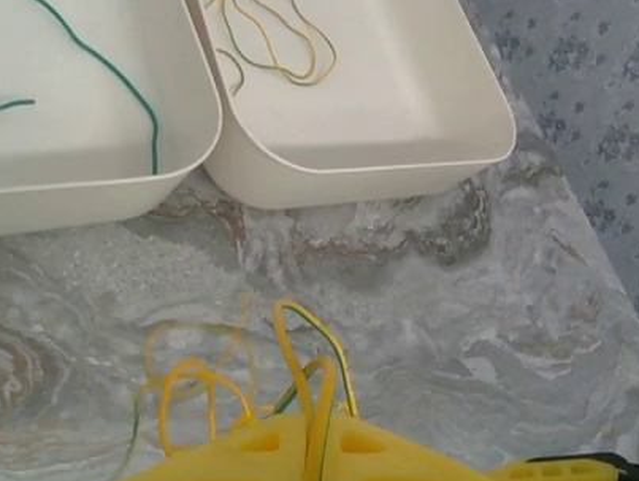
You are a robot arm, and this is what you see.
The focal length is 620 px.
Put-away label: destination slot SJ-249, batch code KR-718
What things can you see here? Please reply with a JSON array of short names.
["white bins", "green wire", "yellow and green wires", "yellow-orange wire", "yellow gripper jaws", "marble-patterned surface", "blue-grey floral background"]

i need the depth for the spot at x=32, y=354
(in centimeters) Number only.
32.5

Given the spot at x=170, y=323 and the spot at x=321, y=480, return the one farther from the camera.
spot at x=170, y=323

How far off is the table at pixel x=498, y=296 from whoever took this picture, in centimeters? Number only.
52.4

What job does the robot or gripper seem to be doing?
Sorting wires into bins by colour

What's the range from the camera to the spot at x=290, y=103, in centimeters? Number only.
48.7

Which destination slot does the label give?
SJ-249

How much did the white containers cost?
Can't tell from the photo

